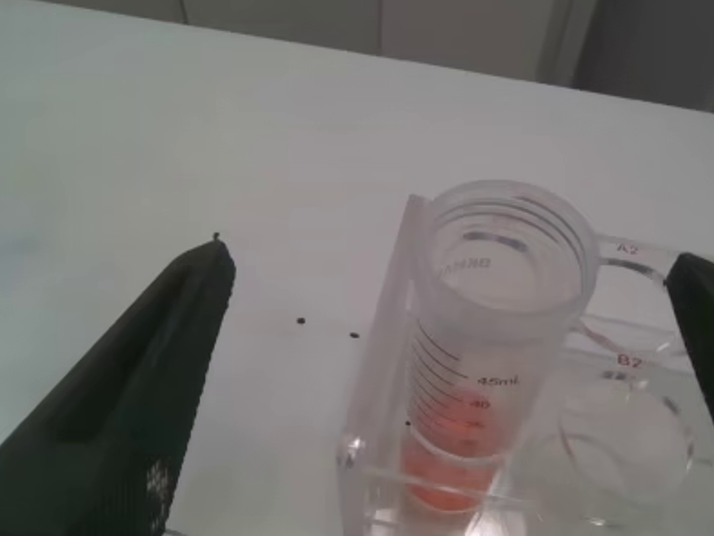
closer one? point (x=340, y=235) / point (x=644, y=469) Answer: point (x=644, y=469)
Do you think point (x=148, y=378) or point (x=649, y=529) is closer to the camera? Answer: point (x=148, y=378)
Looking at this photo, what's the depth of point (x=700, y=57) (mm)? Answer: 841
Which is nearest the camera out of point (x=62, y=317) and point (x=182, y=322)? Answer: point (x=182, y=322)
